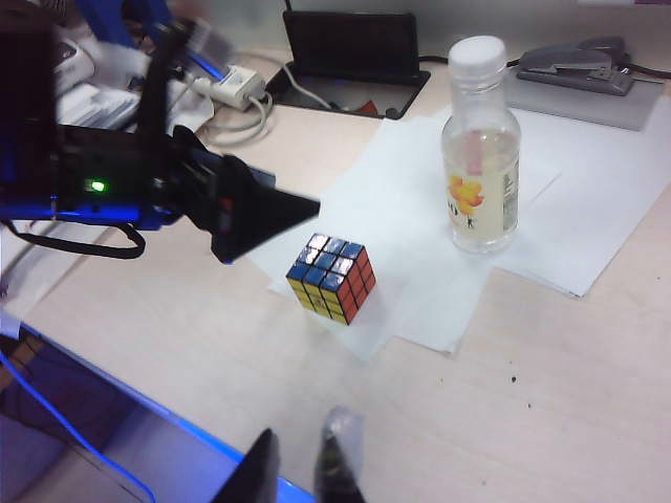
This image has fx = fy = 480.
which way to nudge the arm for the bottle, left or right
Right.
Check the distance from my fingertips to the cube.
Roughly 335 mm.
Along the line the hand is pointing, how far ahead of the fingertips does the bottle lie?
Roughly 309 mm.
